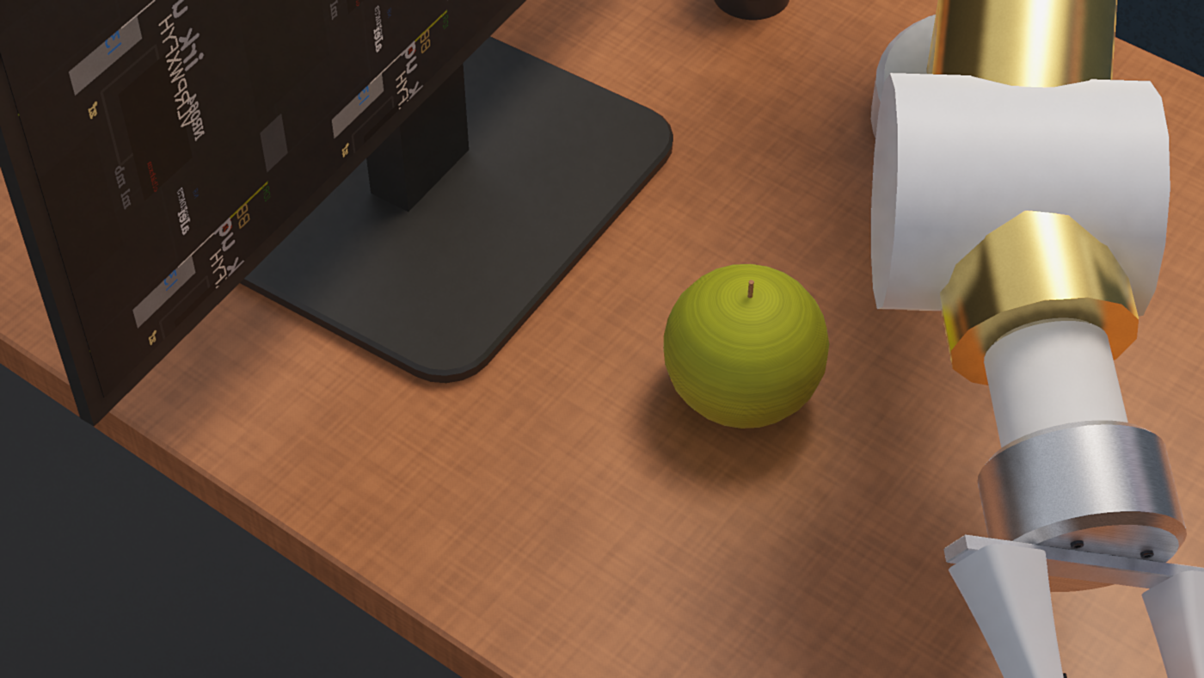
<question>Where along the depth axis is the monitor @ x=261, y=132, counting from the camera (mm)? Tell me briefly.</question>
<answer>Looks like 910 mm.</answer>
<question>Distance from point x=414, y=120 to the monitor @ x=261, y=132 (mm)? Tell me briefly.</question>
<answer>roughly 150 mm</answer>
<question>Is it more than 580 mm from the camera to point x=535, y=60? Yes or no?</question>
<answer>yes</answer>
<question>Camera distance of point x=414, y=120 (mm)? Tell me briefly.</question>
<answer>Roughly 1049 mm.</answer>
<question>Can you see whether point x=1073, y=412 or point x=1153, y=366 is farther from the camera? Tell me briefly.</question>
<answer>Point x=1153, y=366 is more distant.</answer>
<question>Is point x=444, y=90 or point x=237, y=621 the nearer one? Tell me briefly.</question>
<answer>Point x=444, y=90 is nearer the lens.</answer>
<question>Point x=437, y=302 is how far from the camera (mm)? Tell me briefly.</question>
<answer>1046 mm from the camera.</answer>
